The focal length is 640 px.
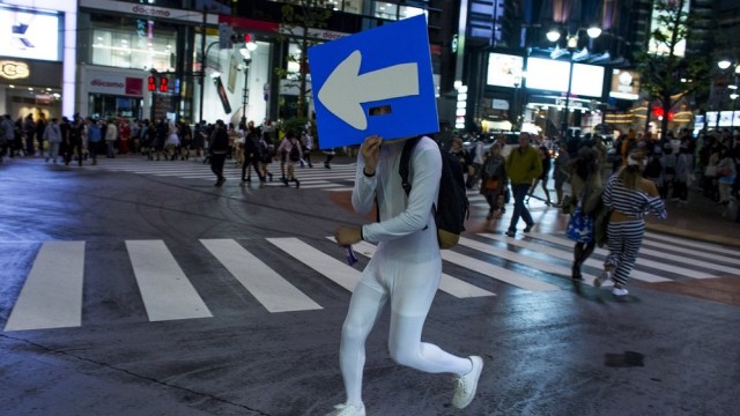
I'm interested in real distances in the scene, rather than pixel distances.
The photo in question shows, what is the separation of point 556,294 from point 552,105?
212ft

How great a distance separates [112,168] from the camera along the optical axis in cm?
2283

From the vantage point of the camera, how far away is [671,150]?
71.8 ft

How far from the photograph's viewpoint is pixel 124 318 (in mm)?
6062

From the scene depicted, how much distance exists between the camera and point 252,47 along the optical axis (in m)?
35.1

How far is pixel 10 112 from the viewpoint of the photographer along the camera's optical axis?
1426 inches

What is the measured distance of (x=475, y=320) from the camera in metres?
6.68

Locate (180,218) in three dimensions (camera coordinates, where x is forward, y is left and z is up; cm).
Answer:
(1233, 364, -21)

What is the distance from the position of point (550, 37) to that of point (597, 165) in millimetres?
19844

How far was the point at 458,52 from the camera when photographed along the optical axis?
2438 inches

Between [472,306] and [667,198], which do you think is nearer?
[472,306]

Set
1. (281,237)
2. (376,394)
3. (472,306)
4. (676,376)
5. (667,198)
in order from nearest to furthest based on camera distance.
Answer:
(376,394) → (676,376) → (472,306) → (281,237) → (667,198)

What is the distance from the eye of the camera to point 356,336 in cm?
356

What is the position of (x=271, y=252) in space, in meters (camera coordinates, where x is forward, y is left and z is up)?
(9.70, 1.50, -0.67)

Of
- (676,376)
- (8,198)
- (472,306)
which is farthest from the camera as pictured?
(8,198)

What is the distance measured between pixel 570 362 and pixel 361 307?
270cm

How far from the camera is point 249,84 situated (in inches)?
1813

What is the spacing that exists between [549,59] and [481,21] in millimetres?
9577

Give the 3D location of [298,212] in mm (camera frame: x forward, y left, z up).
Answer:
(14461, 1607, -91)

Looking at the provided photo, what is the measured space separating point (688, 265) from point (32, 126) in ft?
87.4

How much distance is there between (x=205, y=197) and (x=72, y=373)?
11730mm

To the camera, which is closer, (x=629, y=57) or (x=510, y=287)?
(x=510, y=287)

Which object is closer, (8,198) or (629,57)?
(8,198)
